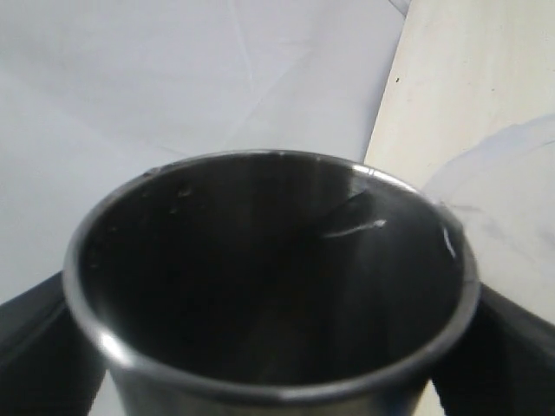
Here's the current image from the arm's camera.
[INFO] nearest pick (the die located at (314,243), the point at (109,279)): not in frame
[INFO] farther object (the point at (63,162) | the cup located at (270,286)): the point at (63,162)
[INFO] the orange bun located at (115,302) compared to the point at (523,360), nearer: not in the image
